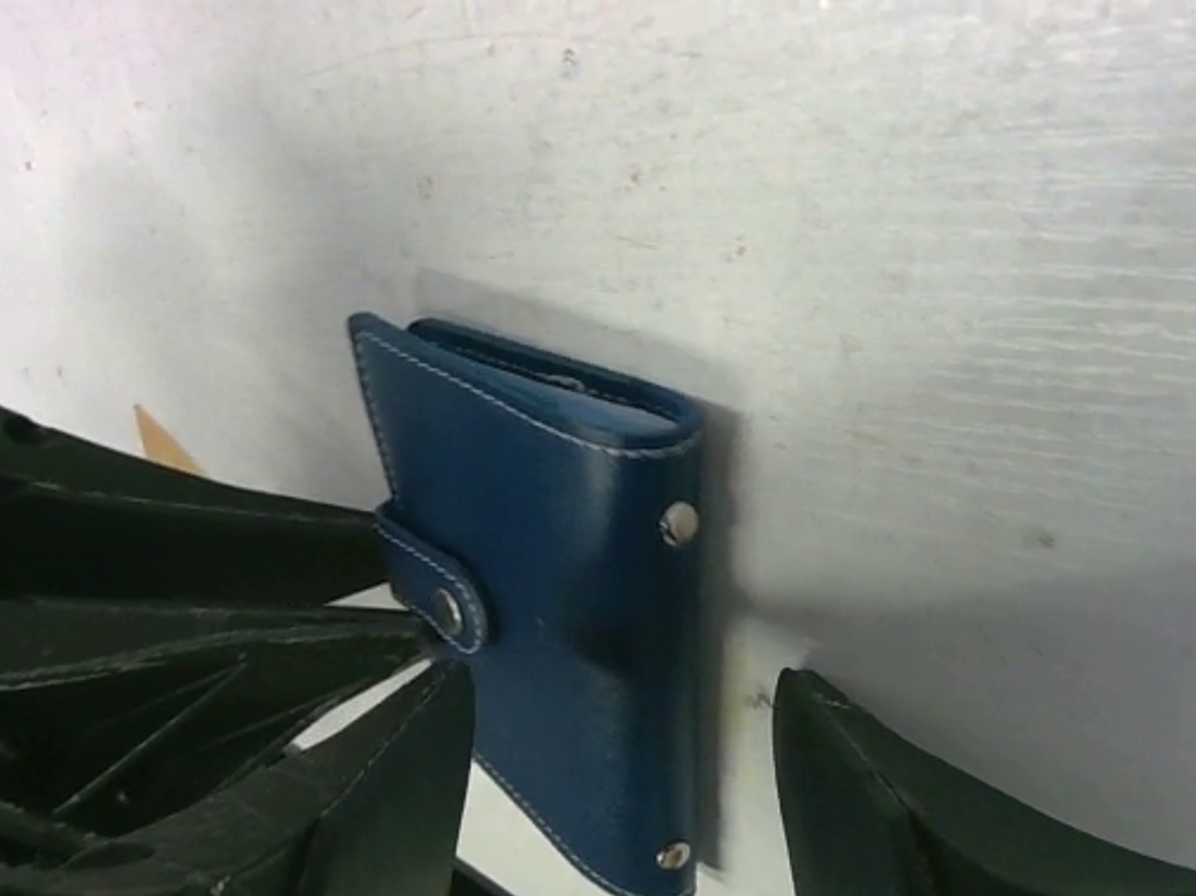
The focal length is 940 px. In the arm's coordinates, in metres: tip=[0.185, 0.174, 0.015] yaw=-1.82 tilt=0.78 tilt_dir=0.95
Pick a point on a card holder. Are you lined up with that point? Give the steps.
Card holder: pixel (538, 524)
Spot straight below the gripper: (637, 675)
Offset right in the image ≈ -0.020 m
Offset up in the image ≈ 0.021 m
Image right, in the arm's axes = (cos(yaw), sin(yaw)) = (cos(-1.82), sin(-1.82)) = (-0.247, -0.969)
Image up, in the arm's axes = (-sin(yaw), cos(yaw)) = (0.969, -0.247)
Move = offset right * image right + offset up * image up = -0.020 * (-0.247, -0.969) + 0.021 * (0.969, -0.247) = (0.025, 0.014) m
New position = tip + move = (0.185, 0.174) + (0.025, 0.014) = (0.210, 0.188) m
Distance to move = sqrt(0.025^2 + 0.014^2) = 0.029 m
Lined up (within 0.02 m)? 0.029 >= 0.02, so no
